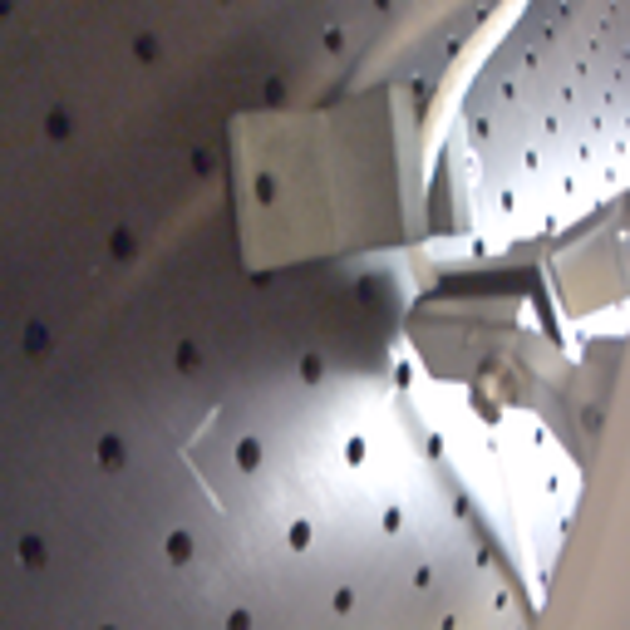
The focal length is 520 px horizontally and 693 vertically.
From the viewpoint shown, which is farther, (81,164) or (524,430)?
(524,430)

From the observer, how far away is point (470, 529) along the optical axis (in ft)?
0.59

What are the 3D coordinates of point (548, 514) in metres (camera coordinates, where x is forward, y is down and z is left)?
(0.218, 0.068, -0.106)

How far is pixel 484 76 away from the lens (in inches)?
7.14

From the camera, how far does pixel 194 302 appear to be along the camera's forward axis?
0.12 m

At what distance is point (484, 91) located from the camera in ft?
0.59

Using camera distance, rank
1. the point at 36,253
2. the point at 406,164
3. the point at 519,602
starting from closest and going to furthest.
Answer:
the point at 36,253
the point at 406,164
the point at 519,602

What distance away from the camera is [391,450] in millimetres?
156

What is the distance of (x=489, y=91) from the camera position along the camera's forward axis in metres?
0.18

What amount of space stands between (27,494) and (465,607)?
0.513 ft

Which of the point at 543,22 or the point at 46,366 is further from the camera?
the point at 543,22

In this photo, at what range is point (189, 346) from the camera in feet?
0.41

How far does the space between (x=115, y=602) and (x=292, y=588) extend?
0.05 metres

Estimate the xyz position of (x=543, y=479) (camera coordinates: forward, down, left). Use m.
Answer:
(0.213, 0.054, -0.100)

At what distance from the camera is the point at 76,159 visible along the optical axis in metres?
0.10

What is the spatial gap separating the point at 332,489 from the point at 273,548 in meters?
0.02

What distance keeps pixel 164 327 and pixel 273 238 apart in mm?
31

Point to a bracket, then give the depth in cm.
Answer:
(332, 174), 13.4 cm
